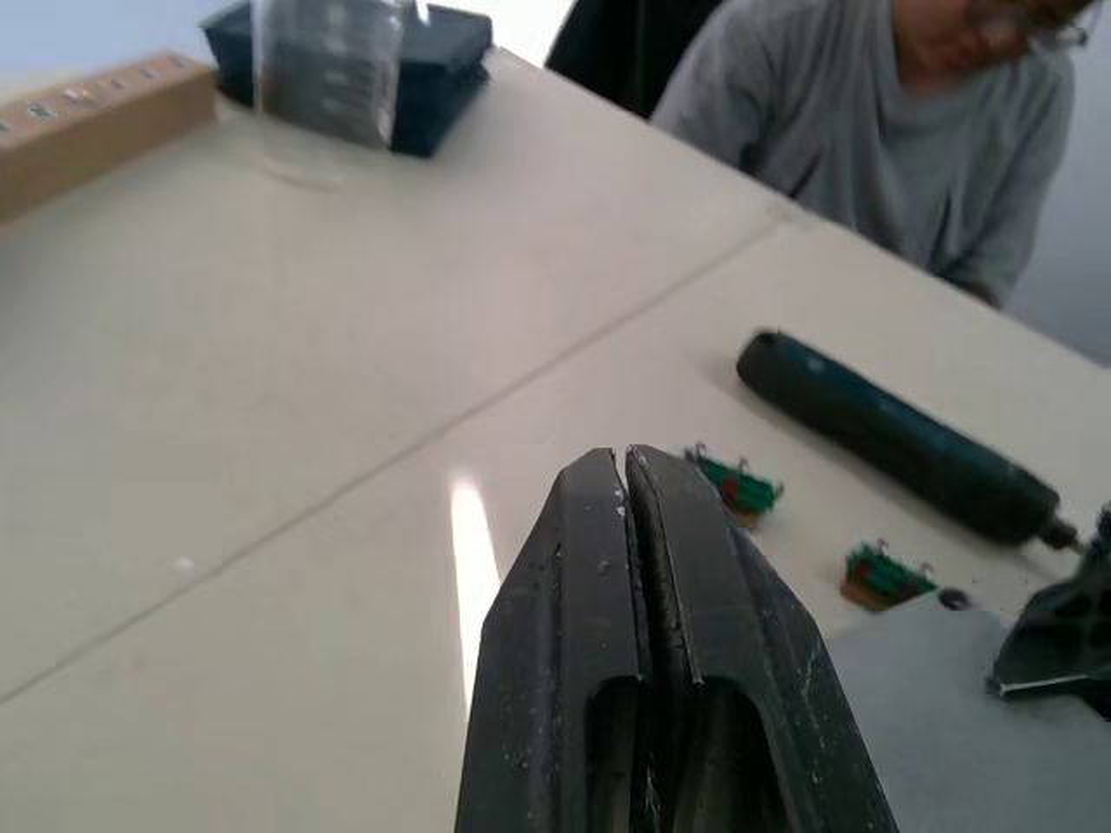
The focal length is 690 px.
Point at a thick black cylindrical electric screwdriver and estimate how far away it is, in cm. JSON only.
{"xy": [959, 476], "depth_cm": 34.4}
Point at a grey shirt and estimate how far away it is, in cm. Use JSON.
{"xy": [788, 91], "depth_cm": 81.9}
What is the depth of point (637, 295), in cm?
43.8
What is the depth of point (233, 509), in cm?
24.5
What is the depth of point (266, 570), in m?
0.231
